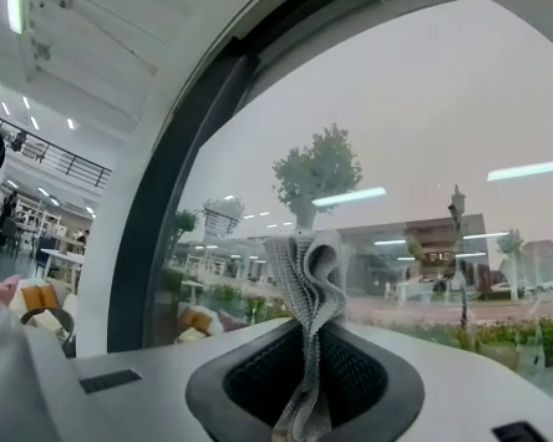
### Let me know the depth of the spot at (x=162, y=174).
68.7 centimeters.

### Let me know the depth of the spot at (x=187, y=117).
76.0 centimeters.

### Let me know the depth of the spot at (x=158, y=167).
68.4 centimeters.

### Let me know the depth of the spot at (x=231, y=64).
89.4 centimeters.

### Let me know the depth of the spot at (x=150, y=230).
64.1 centimeters.

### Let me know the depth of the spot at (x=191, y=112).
76.9 centimeters.

